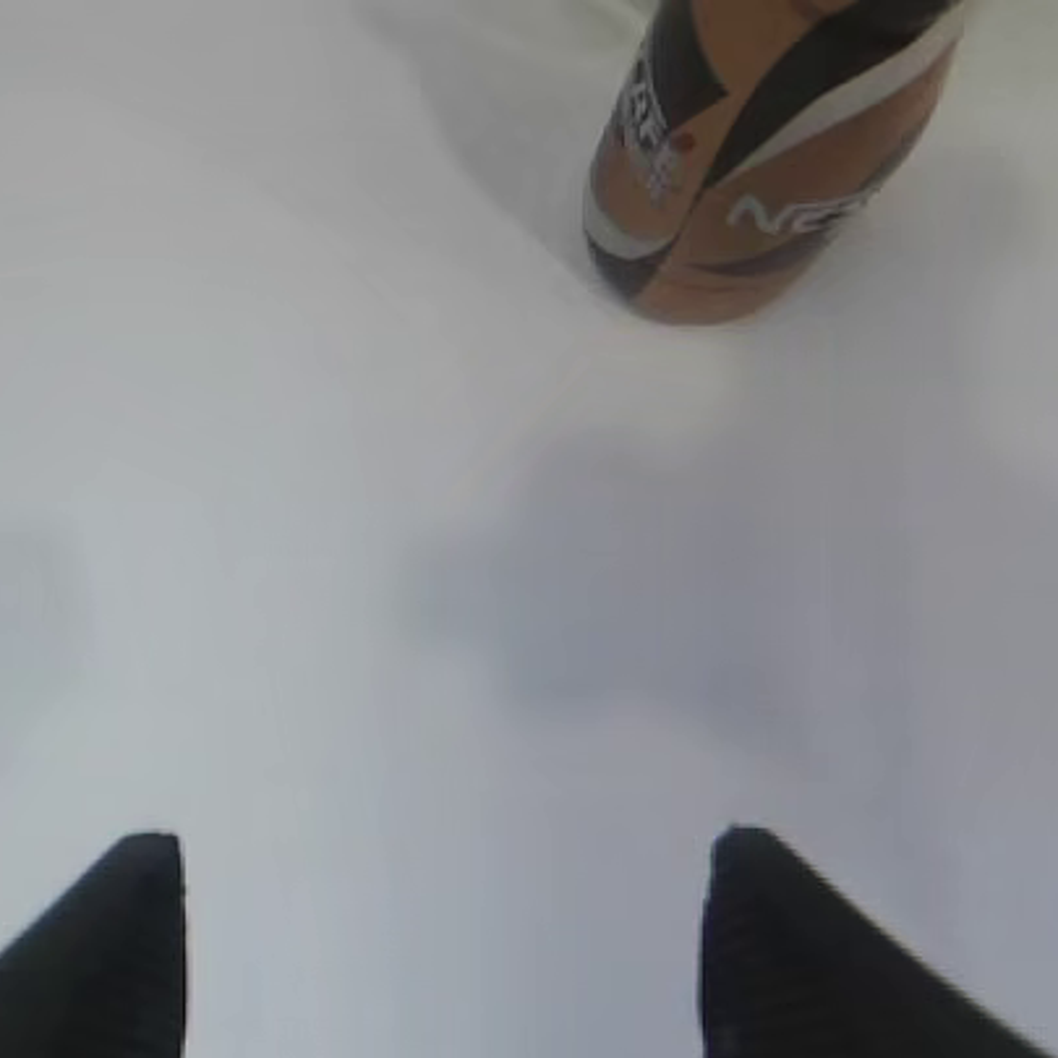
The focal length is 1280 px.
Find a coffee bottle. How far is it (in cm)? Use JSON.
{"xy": [766, 116], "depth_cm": 23.7}
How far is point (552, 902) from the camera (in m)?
0.294
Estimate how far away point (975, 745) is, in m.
0.310
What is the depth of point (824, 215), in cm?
26.3
